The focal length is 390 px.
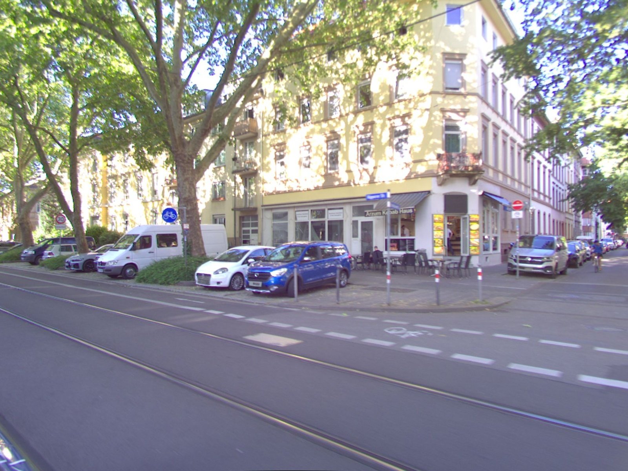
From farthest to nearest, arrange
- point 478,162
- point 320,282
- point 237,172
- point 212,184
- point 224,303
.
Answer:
point 212,184 > point 237,172 > point 478,162 > point 320,282 > point 224,303

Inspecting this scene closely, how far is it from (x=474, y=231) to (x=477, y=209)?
1169mm

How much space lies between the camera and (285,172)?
28.1m

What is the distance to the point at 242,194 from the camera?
102ft

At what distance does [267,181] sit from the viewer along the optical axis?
96.0 feet

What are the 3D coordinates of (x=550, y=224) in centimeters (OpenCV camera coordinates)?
(2405, -111, 4106)

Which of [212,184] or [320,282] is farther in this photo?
[212,184]

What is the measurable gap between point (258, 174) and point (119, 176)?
2295cm

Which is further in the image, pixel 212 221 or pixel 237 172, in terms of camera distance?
pixel 212 221

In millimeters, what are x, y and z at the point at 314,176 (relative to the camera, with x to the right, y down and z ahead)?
(36, -3856, 26438)

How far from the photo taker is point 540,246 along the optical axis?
68.8ft

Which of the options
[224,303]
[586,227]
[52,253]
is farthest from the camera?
[586,227]

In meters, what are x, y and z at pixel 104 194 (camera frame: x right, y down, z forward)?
(-25.11, -4.78, 45.79)

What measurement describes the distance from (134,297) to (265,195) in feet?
58.3

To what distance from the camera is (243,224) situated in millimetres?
31745

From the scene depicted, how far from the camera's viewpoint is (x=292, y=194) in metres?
27.6

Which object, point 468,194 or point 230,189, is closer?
point 468,194

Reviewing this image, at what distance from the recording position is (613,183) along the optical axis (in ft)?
128

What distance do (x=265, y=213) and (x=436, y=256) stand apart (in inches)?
524

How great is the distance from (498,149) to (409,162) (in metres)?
7.23

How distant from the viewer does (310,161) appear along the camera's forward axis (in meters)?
26.7

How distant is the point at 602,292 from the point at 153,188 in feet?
124

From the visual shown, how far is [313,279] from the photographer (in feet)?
41.5
